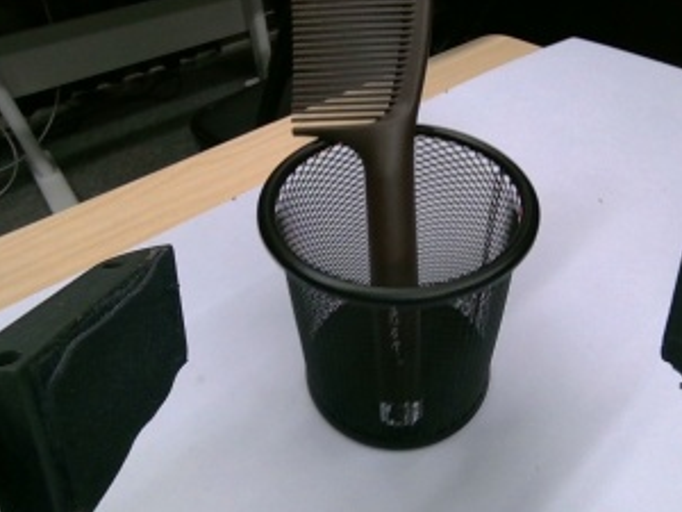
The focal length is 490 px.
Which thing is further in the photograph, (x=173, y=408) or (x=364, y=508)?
(x=173, y=408)

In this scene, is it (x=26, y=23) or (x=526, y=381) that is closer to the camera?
(x=526, y=381)

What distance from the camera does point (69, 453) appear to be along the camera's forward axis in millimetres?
65

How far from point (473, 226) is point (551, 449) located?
9.6 cm

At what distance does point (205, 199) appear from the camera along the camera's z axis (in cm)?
35.1

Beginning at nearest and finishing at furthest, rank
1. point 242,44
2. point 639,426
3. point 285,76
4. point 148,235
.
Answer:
1. point 639,426
2. point 148,235
3. point 285,76
4. point 242,44

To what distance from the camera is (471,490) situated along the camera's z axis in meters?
0.18

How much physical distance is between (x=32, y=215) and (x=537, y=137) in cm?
140.6

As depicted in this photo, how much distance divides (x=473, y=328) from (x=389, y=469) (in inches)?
2.90

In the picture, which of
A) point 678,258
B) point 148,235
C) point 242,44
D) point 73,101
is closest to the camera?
point 678,258

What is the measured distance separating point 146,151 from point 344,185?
59.57 inches

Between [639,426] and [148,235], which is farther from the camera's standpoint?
[148,235]

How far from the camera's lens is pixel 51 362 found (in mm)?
63

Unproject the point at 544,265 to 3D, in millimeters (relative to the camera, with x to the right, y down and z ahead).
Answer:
(113, 5, 264)

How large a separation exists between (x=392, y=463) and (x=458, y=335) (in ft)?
0.23

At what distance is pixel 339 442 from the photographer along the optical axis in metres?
0.20

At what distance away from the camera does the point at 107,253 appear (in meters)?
0.32

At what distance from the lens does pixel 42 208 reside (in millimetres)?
1402

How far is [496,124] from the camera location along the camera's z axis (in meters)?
0.38

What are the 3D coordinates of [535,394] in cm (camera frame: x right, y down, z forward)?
(8.6, 6.1, 20.9)

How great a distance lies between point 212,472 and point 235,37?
211.4 cm

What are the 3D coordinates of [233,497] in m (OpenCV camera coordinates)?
(-0.041, 0.092, 0.190)

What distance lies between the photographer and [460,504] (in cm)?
18.0
